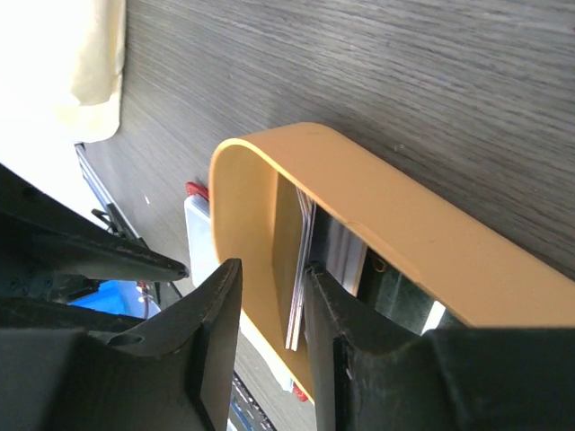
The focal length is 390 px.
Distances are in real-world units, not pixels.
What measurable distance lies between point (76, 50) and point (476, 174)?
322 millimetres

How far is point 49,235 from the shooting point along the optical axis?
0.164 m

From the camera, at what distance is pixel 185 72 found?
0.860 feet

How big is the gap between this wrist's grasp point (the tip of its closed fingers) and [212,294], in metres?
0.048

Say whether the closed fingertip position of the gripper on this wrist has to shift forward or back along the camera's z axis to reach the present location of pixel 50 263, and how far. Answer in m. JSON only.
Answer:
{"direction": "forward", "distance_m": 0.040}

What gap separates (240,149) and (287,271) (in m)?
0.066

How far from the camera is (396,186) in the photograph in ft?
0.416

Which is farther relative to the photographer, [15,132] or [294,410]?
[15,132]

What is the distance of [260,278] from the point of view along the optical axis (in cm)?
21.0

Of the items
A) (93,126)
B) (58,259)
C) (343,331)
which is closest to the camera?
(343,331)

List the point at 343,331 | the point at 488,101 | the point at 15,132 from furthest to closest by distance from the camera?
the point at 15,132 → the point at 488,101 → the point at 343,331

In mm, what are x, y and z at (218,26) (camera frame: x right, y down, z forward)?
(-37, -102, 210)

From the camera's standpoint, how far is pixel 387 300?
0.163m

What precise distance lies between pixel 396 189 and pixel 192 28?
175 mm

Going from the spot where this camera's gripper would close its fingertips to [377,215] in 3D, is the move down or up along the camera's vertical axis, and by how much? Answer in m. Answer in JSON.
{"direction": "up", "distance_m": 0.020}

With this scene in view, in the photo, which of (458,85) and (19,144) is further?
(19,144)

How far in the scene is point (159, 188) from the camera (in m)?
0.400

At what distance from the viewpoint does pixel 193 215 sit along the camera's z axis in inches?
11.53

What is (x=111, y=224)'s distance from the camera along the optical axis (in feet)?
2.099

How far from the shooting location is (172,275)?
0.645 ft

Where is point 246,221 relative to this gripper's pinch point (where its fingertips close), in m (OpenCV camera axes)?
(-0.015, -0.017, 0.053)

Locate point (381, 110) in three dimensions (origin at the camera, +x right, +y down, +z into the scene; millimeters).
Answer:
(34, -38, 142)

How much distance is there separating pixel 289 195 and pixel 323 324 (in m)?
0.105

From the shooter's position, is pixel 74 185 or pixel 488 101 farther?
pixel 74 185

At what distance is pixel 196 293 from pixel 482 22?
106 mm

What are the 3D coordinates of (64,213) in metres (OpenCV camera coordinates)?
(-0.100, -0.001, 0.171)

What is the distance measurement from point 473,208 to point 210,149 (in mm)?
188
